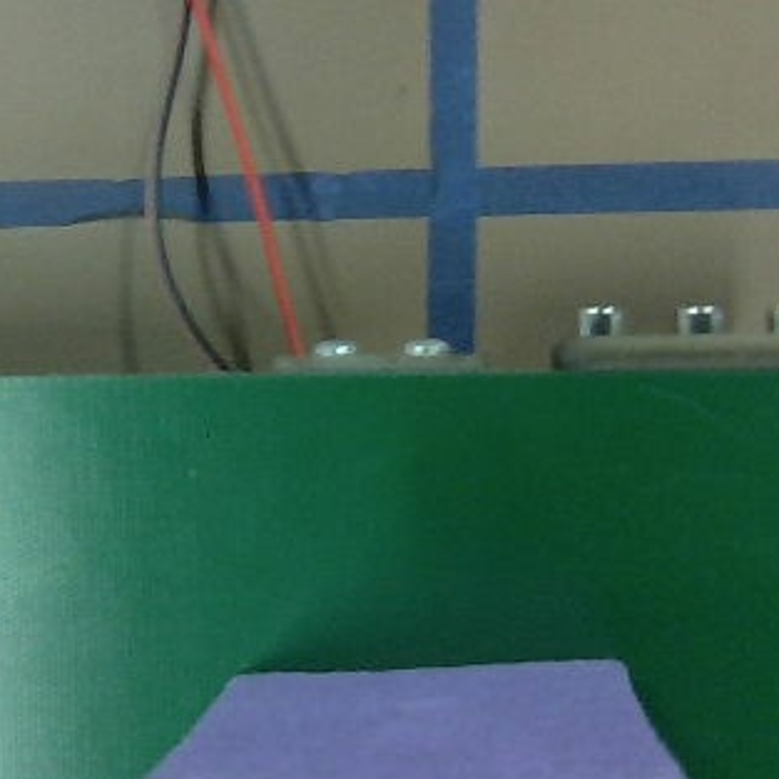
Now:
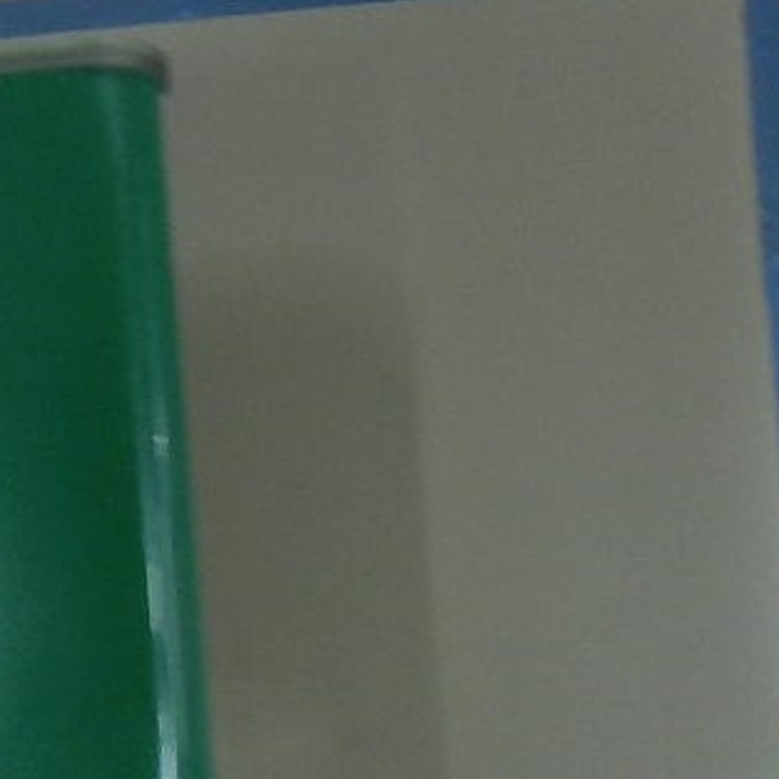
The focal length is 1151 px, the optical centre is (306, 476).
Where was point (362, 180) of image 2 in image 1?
out of view
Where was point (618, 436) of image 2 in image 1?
out of view
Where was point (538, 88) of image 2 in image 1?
out of view
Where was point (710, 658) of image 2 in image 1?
out of view
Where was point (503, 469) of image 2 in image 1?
out of view
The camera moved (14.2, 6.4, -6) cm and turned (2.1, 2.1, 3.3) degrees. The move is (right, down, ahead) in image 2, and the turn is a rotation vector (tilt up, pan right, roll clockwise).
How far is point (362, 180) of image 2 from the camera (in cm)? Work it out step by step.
Match in image 1: out of view, so can't triangulate
Estimated depth ≈ 28.9 cm
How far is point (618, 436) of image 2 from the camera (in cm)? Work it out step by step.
Match in image 1: out of view, so can't triangulate
Estimated depth ≈ 28.4 cm
